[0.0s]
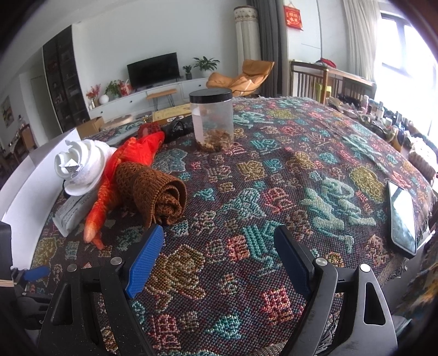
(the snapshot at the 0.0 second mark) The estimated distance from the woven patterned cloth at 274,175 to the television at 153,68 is 2.948m.
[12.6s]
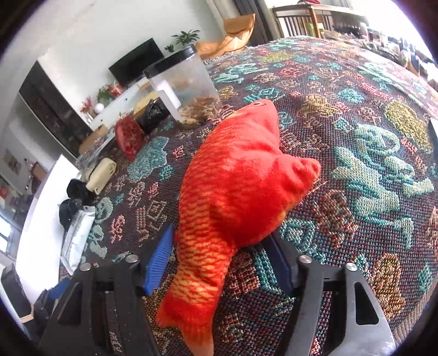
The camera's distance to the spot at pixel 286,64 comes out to 0.283m.
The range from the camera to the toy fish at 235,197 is 0.094m.
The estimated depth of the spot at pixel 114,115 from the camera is 2.364m.
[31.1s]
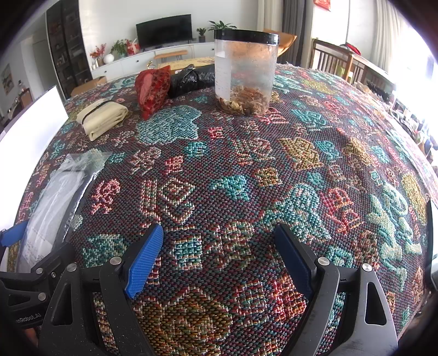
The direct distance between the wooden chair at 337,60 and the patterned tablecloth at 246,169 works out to 2.326m.
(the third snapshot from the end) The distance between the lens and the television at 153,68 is 2.226m.
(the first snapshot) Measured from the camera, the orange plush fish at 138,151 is 0.233m away.
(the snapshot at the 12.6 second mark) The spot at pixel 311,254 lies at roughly 0.098m from the camera.
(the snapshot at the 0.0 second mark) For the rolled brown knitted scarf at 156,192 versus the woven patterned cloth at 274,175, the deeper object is the woven patterned cloth.
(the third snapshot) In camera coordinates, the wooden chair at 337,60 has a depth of 1.254m.
